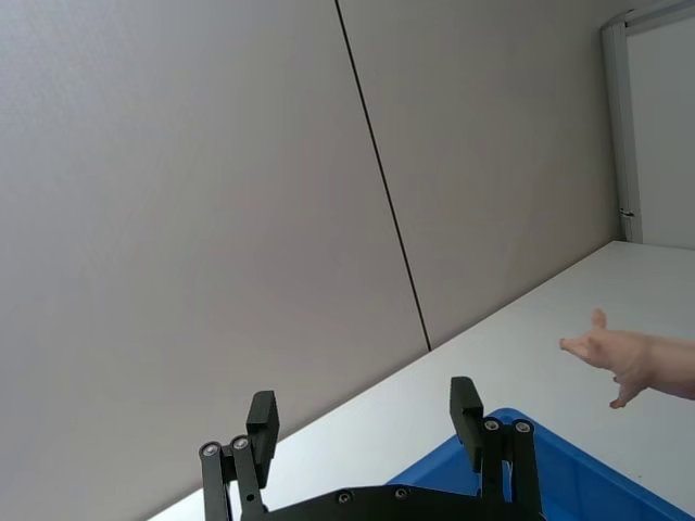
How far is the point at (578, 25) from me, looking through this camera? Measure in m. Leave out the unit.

0.635

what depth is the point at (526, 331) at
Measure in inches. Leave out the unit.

22.9

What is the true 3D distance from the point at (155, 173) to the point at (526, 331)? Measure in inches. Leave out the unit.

19.6

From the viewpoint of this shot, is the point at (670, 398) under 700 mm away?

yes

